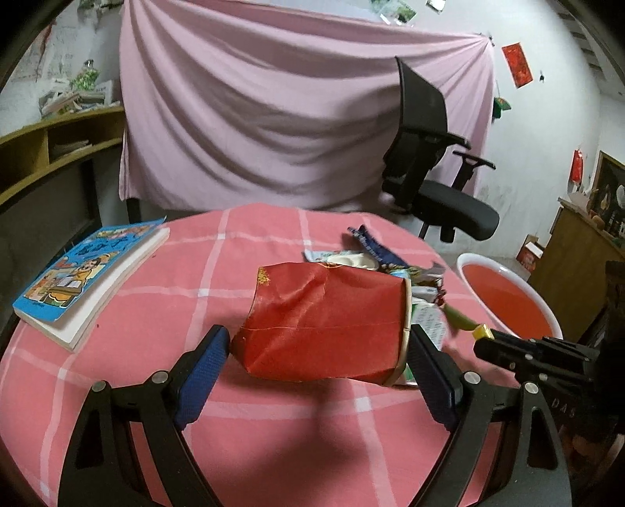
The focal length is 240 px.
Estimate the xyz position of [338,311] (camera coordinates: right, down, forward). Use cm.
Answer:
(1.1, 2.2, 10.6)

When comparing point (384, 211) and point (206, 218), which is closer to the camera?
point (206, 218)

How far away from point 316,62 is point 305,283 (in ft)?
3.320

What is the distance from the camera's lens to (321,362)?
0.099 meters

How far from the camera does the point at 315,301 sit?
0.107 metres

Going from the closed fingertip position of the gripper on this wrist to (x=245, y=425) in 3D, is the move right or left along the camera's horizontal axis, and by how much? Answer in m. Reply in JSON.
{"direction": "left", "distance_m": 0.037}

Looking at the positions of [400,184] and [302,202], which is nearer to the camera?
[400,184]

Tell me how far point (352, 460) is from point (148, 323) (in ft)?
0.549

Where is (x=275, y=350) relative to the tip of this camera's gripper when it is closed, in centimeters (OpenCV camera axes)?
(-1.6, 0.3, -3.2)

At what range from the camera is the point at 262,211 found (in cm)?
32.5

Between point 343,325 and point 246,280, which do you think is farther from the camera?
point 246,280

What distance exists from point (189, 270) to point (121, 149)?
0.944 m

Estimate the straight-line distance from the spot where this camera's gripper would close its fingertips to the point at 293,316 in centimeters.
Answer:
3.1

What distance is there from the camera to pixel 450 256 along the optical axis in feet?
4.776

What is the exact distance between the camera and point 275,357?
0.099 metres

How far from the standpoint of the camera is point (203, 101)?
27.21 inches

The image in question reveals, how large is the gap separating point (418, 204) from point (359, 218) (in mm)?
432

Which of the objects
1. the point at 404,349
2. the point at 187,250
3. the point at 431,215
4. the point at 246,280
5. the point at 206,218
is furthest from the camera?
the point at 431,215

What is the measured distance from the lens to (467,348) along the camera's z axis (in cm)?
18.0

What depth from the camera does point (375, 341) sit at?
101mm

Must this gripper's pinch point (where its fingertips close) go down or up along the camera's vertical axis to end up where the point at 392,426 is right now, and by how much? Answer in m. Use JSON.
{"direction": "down", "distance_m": 0.065}

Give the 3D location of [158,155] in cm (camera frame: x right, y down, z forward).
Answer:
(-60.7, -42.4, 72.6)

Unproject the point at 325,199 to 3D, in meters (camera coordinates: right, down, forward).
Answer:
(0.054, -0.287, 1.058)

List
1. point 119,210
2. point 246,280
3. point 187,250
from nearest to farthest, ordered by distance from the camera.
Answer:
1. point 246,280
2. point 187,250
3. point 119,210

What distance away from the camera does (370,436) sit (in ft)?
0.360

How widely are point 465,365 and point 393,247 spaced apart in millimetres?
198

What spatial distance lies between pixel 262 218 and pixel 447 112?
1169mm
